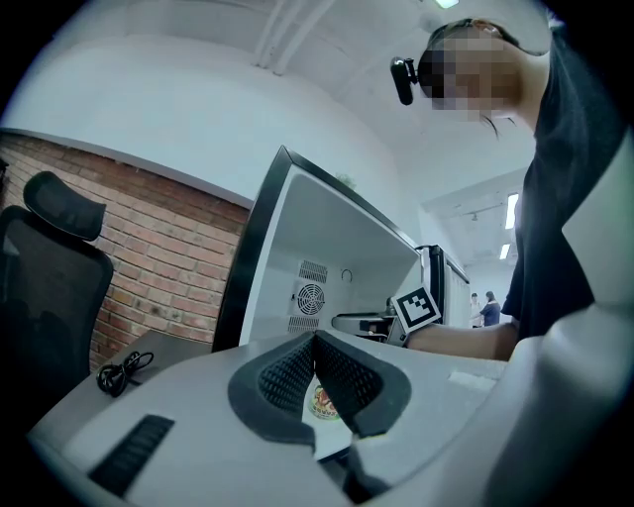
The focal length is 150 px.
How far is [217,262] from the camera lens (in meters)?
0.632

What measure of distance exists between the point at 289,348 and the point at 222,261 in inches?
28.05

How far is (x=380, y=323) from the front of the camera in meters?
0.241

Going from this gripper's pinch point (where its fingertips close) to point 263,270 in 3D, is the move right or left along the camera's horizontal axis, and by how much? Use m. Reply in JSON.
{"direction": "left", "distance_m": 0.058}

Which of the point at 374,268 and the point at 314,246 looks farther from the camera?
the point at 374,268

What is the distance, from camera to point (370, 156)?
1315 millimetres

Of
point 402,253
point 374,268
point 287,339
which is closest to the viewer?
point 287,339

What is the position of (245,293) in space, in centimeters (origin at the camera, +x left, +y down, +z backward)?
(6.3, 3.6, -12.4)

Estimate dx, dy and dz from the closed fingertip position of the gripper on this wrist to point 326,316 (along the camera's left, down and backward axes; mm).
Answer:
(-23, 129, -302)

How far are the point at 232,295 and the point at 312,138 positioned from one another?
115.3 cm

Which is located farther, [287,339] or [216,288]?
[216,288]

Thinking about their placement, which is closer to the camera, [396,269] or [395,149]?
[396,269]

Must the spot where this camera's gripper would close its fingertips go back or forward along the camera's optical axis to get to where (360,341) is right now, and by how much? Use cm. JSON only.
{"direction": "back", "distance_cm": 2.3}

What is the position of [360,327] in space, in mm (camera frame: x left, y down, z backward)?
(-83, 138, -256)

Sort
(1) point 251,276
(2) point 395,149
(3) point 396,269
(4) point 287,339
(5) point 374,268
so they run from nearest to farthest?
(4) point 287,339
(1) point 251,276
(3) point 396,269
(5) point 374,268
(2) point 395,149

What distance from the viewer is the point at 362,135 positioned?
1.347 m

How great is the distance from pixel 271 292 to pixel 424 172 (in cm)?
196.3

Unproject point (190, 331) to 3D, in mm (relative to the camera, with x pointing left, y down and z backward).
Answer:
(551, 344, -500)

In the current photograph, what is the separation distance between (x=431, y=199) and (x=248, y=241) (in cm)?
175.8

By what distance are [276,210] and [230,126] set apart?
0.877 meters

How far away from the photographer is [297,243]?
0.358 metres

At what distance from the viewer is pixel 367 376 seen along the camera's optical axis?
0.057 m

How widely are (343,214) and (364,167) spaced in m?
1.229

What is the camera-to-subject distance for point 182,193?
1.829ft

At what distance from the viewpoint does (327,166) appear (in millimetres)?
916

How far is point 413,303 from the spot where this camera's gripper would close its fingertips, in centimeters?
18.6

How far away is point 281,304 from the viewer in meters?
0.350
